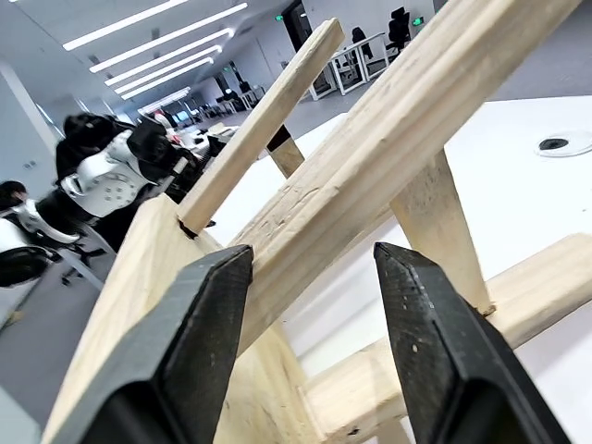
<question>Would you say point (399, 210) lies more than 28 cm from where the camera is? (yes/no)</question>
<answer>no</answer>
<question>At what distance from the camera does point (340, 132) appear?</question>
<answer>12.4 cm</answer>
<question>Does point (141, 178) or point (316, 346) sit farther from the camera?</question>
<answer>point (141, 178)</answer>
